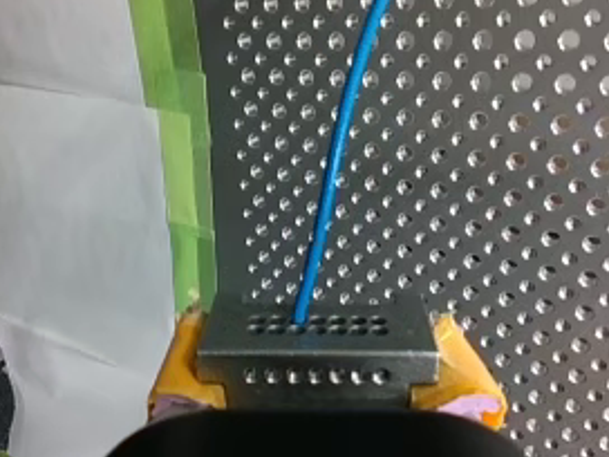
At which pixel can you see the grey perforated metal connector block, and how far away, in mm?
[319, 343], 114 mm

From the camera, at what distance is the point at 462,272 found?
0.39 meters

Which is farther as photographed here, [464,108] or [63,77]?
[63,77]

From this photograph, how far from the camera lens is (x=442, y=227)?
1.265ft

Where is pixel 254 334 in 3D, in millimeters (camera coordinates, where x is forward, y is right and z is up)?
(117, -9, -19)

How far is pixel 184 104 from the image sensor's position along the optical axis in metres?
0.44

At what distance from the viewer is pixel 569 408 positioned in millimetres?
387

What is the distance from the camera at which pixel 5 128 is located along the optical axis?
1.776ft

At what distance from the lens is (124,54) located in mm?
449

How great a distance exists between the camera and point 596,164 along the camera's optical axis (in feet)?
1.10

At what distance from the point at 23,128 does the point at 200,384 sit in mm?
473

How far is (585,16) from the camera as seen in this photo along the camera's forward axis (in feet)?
1.02

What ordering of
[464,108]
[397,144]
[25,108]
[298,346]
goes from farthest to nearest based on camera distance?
[25,108], [397,144], [464,108], [298,346]

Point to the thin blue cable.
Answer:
(339, 157)

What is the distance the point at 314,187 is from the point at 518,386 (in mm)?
169

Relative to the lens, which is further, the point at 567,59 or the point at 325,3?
the point at 325,3

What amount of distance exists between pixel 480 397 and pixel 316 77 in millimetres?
297

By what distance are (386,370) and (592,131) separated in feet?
0.84

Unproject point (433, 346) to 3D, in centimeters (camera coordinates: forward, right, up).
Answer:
(11.4, 2.2, -2.0)
